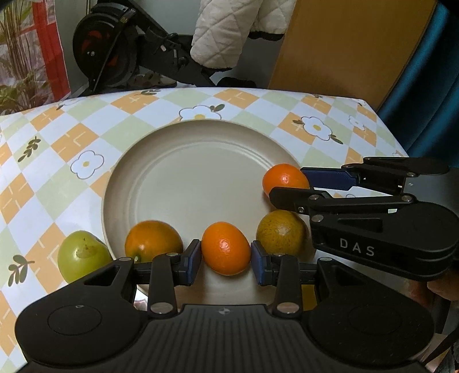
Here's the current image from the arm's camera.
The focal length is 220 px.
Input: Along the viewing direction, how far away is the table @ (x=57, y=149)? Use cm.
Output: 21.3
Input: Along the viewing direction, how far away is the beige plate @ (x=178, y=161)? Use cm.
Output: 21.9
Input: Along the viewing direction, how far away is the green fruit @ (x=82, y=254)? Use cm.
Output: 12.3
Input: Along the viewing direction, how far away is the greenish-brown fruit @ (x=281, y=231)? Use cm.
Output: 15.6
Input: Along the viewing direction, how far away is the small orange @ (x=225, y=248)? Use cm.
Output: 14.1
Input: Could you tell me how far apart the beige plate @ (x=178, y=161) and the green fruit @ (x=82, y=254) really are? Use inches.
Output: 5.3
